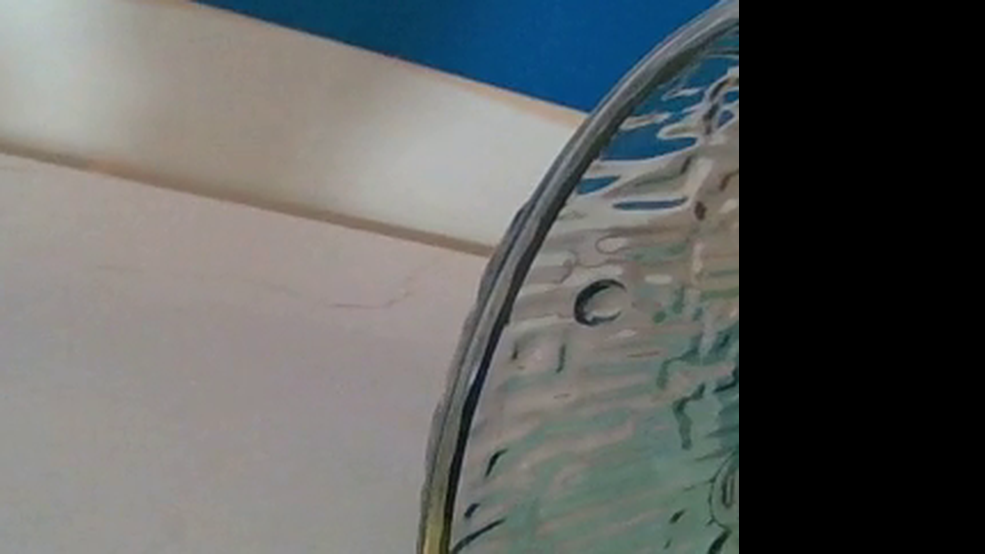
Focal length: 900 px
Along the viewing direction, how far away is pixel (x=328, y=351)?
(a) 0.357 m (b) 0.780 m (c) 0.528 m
(c) 0.528 m
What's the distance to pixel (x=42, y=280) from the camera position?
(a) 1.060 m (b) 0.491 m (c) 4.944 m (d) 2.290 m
(b) 0.491 m
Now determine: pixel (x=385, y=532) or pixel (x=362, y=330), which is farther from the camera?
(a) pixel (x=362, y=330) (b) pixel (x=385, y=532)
(a) pixel (x=362, y=330)
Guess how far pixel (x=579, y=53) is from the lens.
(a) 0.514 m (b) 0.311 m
(a) 0.514 m
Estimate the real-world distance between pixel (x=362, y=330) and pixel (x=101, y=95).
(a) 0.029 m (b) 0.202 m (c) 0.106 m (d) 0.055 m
(b) 0.202 m
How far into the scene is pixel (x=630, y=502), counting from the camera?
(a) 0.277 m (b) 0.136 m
(b) 0.136 m
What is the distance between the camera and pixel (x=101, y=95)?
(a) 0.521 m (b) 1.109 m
(a) 0.521 m
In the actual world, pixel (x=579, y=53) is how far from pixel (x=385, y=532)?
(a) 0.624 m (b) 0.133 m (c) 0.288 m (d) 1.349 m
(c) 0.288 m
